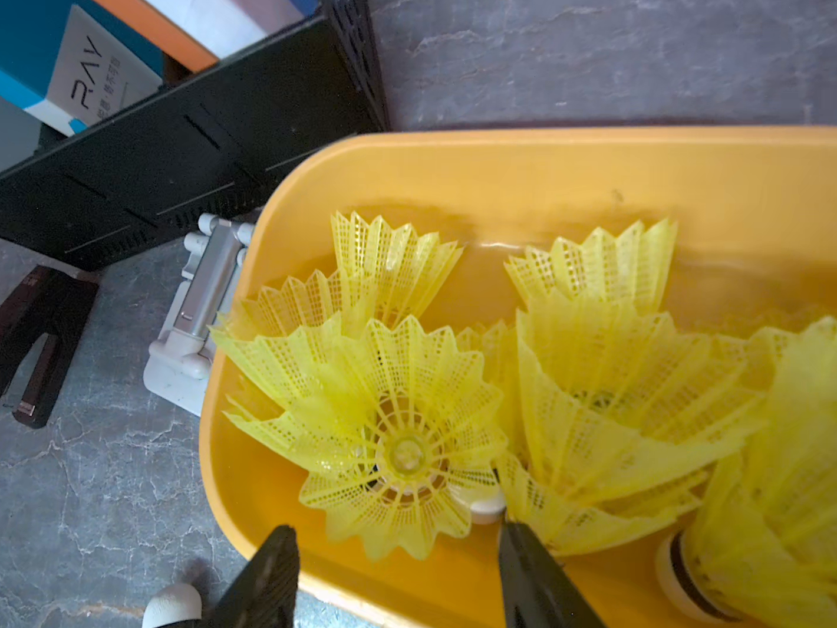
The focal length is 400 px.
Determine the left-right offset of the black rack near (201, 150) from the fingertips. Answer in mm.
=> About 109 mm left, I think.
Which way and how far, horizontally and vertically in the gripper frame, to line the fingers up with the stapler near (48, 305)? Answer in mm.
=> It's 243 mm left and 24 mm down in the gripper's frame.
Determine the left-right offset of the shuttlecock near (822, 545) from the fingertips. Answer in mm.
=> About 93 mm right, I think.
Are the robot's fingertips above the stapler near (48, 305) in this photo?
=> No.
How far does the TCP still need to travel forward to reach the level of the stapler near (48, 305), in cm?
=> Still 18.6 cm.
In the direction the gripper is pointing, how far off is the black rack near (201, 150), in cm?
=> About 17.1 cm.
